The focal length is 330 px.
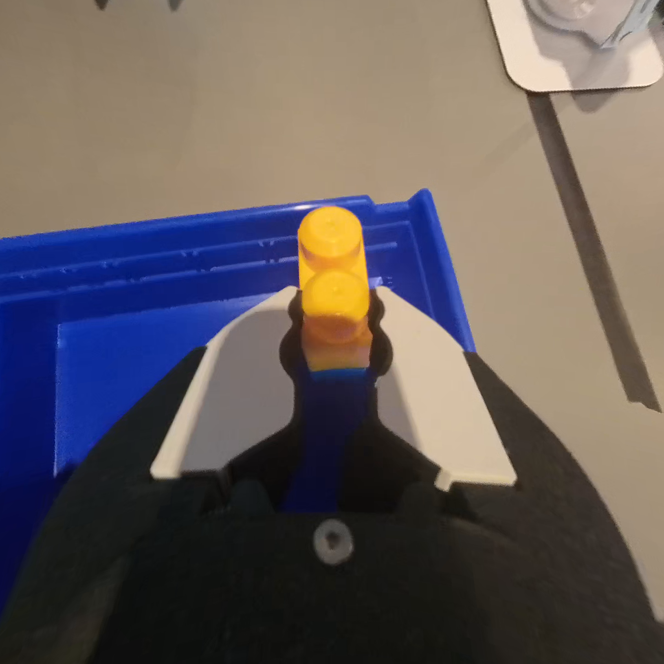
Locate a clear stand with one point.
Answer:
[566,8]

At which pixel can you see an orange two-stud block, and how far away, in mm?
(333, 288), 123 mm

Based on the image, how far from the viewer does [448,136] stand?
0.306 m

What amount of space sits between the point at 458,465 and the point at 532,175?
33.6cm

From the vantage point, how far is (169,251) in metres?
0.193

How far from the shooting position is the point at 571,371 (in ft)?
0.879

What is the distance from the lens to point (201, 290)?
24.7 centimetres

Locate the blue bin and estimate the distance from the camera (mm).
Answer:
(113, 263), 194 mm

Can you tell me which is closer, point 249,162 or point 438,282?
point 438,282

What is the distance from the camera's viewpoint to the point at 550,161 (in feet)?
0.997

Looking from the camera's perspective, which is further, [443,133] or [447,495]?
[443,133]

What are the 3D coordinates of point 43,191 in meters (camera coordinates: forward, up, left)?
(0.282, 0.124, 0.251)

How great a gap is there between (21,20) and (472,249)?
49.6cm

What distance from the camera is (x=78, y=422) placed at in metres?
0.249

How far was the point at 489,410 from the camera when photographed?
0.077 metres

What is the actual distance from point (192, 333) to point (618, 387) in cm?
34.7

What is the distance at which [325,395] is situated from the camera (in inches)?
10.15

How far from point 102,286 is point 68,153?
17.2 centimetres

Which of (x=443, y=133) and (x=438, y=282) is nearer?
(x=438, y=282)

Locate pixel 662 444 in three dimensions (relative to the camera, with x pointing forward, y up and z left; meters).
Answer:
(0.259, -0.087, -0.258)
